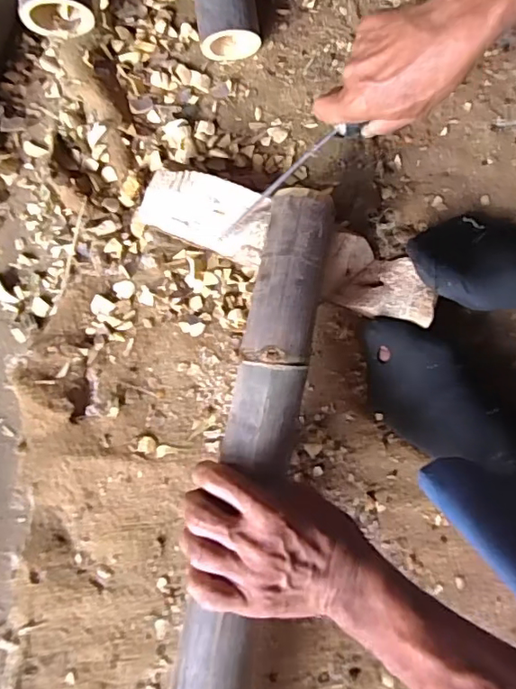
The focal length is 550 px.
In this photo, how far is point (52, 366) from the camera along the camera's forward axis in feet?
1.838

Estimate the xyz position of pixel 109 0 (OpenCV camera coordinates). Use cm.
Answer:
(-17.2, -39.5, 59.1)

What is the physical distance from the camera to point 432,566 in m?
0.548

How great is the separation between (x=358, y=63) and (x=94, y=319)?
1.162 feet

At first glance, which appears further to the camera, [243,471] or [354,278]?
[354,278]

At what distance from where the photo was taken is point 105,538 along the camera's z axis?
0.559 metres

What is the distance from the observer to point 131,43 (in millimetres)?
588

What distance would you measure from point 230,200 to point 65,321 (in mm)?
202

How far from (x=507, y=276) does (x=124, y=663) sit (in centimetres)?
48.9

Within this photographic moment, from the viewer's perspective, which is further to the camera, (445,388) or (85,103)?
(85,103)

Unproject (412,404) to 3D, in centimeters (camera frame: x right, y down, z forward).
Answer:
(14.8, 5.4, 53.1)

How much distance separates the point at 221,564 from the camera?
438mm

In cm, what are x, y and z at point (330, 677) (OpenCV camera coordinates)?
(6.6, 28.7, 54.1)

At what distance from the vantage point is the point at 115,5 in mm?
594

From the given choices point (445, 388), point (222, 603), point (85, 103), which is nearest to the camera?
point (222, 603)

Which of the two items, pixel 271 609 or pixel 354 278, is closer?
pixel 271 609

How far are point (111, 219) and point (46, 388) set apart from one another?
0.577 feet

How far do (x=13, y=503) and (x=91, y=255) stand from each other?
242 mm

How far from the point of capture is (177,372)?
22.43 inches

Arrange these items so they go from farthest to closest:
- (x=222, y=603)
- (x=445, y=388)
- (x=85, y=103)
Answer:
(x=85, y=103) → (x=445, y=388) → (x=222, y=603)

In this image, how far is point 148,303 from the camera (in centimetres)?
57.6

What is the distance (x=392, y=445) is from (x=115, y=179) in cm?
39.8

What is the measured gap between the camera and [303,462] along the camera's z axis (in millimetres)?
557
